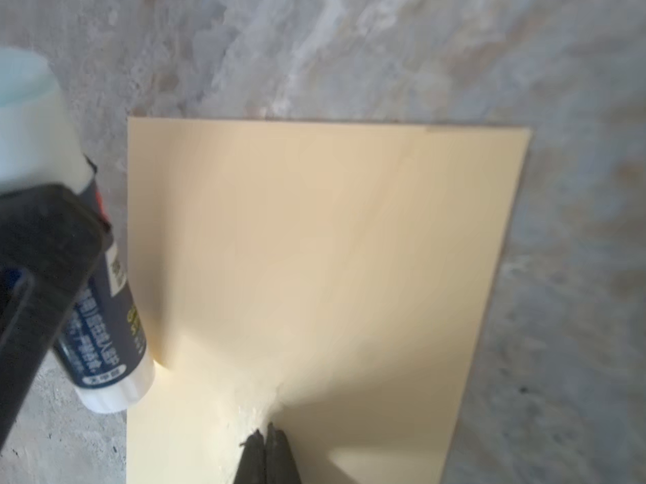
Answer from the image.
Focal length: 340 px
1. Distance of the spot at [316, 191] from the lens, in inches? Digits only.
3.2
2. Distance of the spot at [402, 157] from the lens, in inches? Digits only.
2.9
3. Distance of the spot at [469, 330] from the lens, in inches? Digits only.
2.8
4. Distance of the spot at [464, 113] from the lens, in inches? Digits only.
2.7
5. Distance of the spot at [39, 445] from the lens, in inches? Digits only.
6.8
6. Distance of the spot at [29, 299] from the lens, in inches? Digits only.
2.3
